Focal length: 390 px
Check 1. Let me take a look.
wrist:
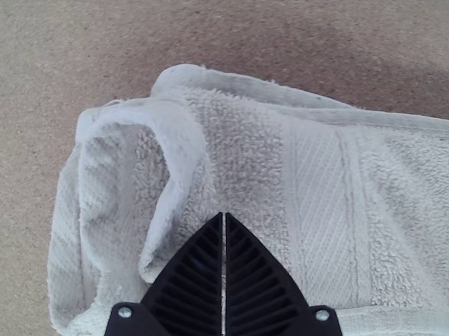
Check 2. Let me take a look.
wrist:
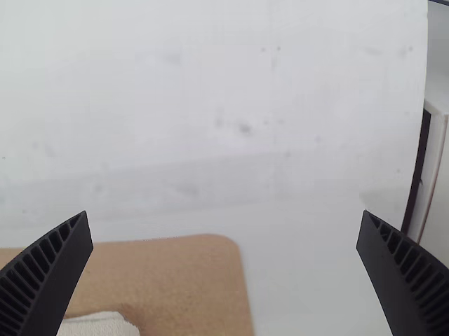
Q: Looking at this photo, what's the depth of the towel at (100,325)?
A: 0.346 meters
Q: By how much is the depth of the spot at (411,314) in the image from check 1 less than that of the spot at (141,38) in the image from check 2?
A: 0.479 meters
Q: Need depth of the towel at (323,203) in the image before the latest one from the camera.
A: 0.162 meters
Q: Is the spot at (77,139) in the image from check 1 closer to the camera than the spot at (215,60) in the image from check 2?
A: yes
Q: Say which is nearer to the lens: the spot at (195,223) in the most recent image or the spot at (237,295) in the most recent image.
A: the spot at (237,295) in the most recent image
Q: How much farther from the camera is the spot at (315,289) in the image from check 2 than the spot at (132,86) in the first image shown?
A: 0.213 meters
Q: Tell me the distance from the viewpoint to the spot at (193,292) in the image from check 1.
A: 0.113 meters
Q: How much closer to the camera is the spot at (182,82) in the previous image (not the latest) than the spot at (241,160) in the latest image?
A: 0.620 meters
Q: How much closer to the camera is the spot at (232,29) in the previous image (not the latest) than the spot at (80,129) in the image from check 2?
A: 0.546 meters
